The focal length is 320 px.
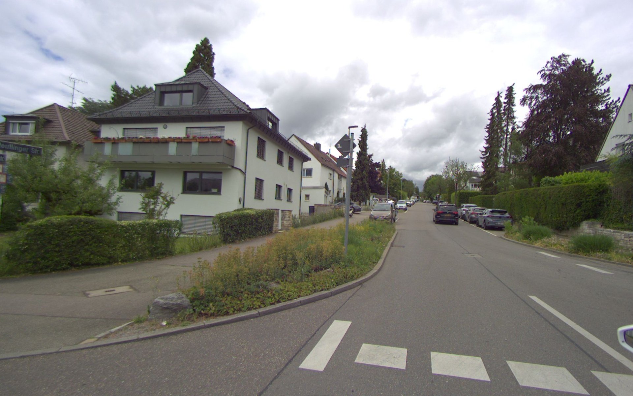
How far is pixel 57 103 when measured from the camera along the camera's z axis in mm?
30291

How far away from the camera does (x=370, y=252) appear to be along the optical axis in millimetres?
9284

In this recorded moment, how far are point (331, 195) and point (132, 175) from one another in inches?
1377

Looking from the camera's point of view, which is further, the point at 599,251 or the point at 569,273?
the point at 599,251

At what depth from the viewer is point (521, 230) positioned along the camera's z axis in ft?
52.3

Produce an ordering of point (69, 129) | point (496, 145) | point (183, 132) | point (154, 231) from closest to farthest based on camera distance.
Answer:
point (154, 231) → point (183, 132) → point (69, 129) → point (496, 145)

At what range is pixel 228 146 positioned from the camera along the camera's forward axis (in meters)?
19.6

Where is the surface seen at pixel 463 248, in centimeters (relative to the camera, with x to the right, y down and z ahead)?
(517, 166, 1161)

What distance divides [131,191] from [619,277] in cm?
2413

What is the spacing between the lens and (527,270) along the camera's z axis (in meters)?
7.98

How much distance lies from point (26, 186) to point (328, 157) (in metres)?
53.6

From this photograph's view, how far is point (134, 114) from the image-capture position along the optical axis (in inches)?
846

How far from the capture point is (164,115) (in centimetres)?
2113

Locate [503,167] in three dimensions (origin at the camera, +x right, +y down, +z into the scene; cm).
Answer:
(2668, -460, 4699)

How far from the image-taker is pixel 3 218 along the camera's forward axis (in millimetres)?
19376

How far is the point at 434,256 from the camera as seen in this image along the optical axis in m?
9.78

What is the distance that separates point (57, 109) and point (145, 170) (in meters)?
11.0

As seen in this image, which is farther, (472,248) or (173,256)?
(472,248)

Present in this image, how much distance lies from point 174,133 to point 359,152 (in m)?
35.5

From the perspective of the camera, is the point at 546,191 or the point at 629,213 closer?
the point at 629,213

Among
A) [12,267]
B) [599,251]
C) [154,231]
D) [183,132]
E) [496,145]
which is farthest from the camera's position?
[496,145]

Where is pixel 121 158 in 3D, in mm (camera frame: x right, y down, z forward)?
(-12961, -2609, 21316)

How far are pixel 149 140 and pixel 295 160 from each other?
1424 centimetres
